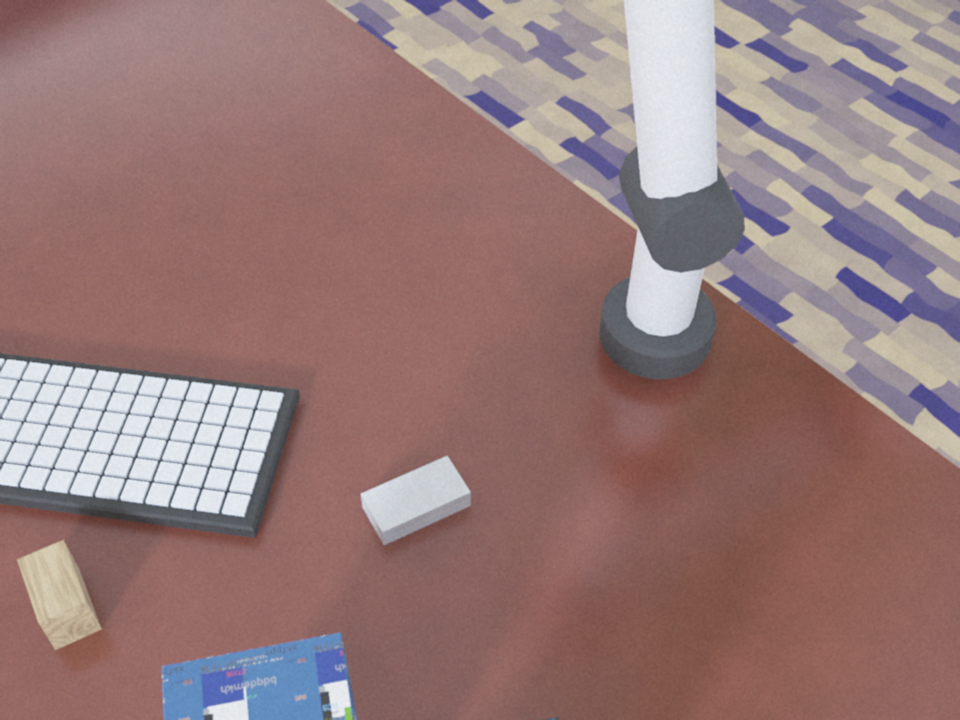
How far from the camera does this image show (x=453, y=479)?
2.779ft

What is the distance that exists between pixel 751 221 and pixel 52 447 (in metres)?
1.74

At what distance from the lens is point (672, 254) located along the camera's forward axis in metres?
0.82

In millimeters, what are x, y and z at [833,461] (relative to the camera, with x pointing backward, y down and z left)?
(-881, 77, -270)

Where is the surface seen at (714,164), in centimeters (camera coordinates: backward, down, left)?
(-79.5, -13.5, -16.1)

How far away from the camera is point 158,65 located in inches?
46.90

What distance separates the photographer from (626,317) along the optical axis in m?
0.93

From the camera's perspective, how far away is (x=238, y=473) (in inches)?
33.49

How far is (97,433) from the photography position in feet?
2.86

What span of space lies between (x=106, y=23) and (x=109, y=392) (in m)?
0.53

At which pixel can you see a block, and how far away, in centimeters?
[58,595], 76.1 centimeters

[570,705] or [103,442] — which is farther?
[103,442]

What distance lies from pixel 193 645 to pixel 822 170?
6.507 feet

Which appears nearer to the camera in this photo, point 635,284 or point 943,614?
point 943,614

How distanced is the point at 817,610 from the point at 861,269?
1.58 meters

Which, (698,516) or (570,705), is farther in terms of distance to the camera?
(698,516)

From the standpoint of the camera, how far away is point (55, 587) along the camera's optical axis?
765 mm

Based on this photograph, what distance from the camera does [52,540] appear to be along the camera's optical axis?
0.83 metres
